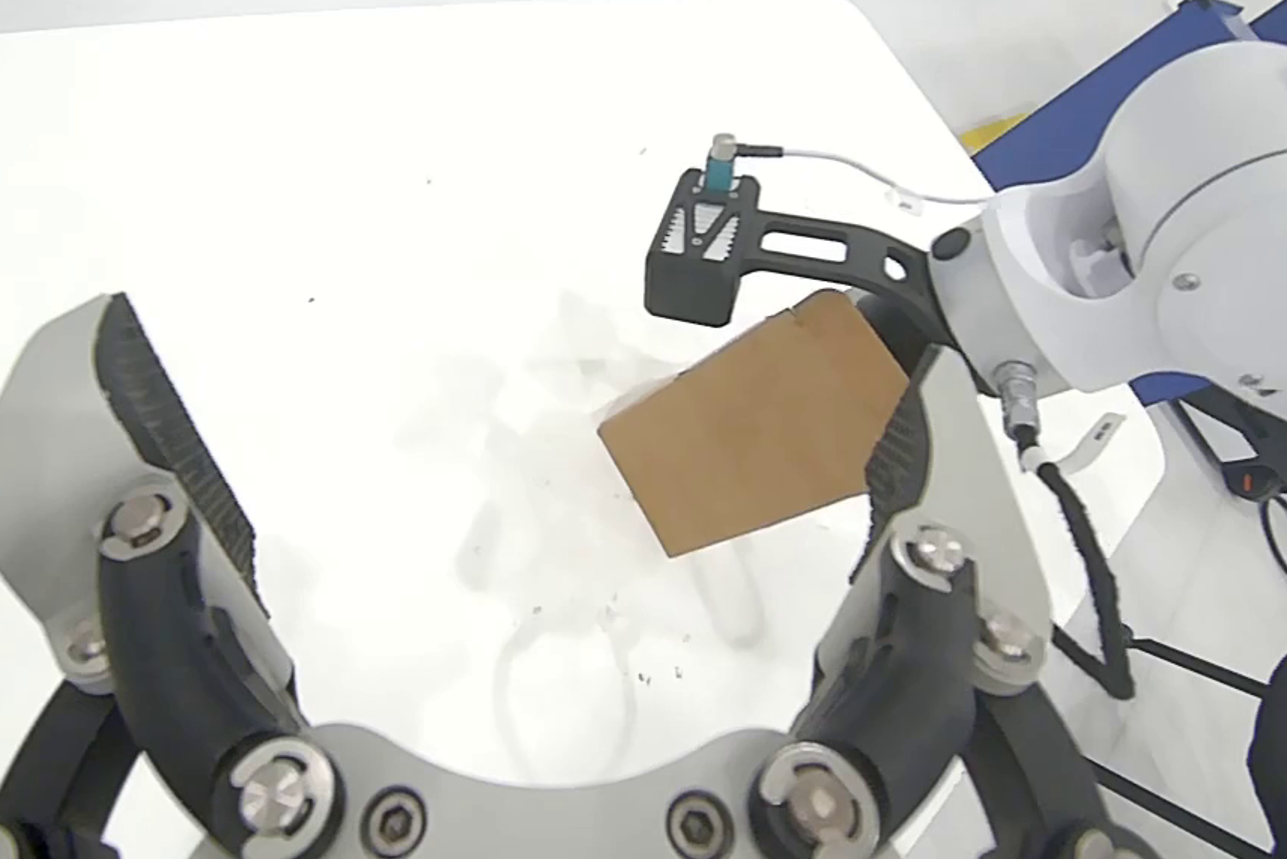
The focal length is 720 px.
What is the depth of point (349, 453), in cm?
34.4
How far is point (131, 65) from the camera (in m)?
0.382
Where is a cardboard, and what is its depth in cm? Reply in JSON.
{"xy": [766, 429], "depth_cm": 31.5}
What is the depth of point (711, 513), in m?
0.358
